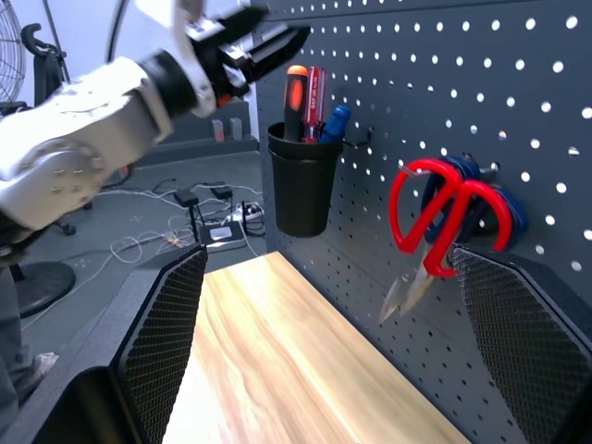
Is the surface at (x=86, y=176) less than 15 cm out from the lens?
no
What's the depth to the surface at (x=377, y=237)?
42 cm
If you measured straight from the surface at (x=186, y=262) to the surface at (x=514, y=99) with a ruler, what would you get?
24 cm
